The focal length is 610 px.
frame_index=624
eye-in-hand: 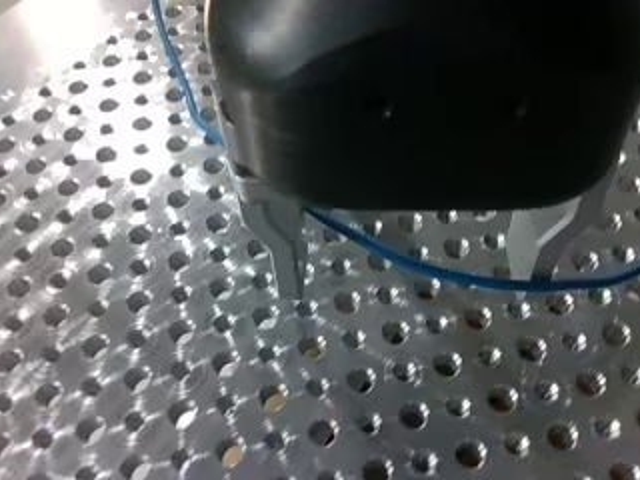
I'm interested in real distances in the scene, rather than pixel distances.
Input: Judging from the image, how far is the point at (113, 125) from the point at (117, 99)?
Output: 1.5 centimetres
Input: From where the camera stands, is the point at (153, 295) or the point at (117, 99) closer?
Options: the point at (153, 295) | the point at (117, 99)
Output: the point at (153, 295)
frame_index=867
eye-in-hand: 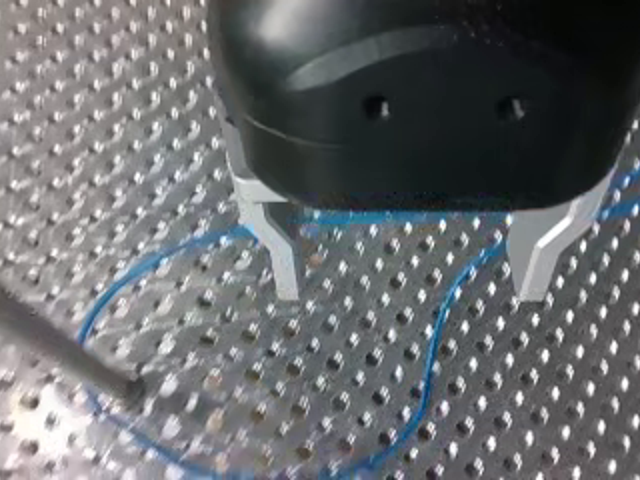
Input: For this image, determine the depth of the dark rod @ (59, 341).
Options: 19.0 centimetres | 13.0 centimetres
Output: 19.0 centimetres
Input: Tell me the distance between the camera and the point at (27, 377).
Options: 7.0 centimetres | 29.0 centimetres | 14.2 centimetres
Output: 29.0 centimetres
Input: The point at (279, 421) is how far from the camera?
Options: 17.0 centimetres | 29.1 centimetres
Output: 29.1 centimetres
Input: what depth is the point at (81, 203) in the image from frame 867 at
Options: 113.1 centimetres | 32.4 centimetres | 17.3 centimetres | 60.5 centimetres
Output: 32.4 centimetres
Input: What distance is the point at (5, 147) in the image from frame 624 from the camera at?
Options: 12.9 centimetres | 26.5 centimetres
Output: 26.5 centimetres
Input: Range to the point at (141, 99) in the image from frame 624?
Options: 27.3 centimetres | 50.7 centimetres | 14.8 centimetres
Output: 27.3 centimetres
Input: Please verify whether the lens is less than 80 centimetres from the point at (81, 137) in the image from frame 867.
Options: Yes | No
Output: Yes
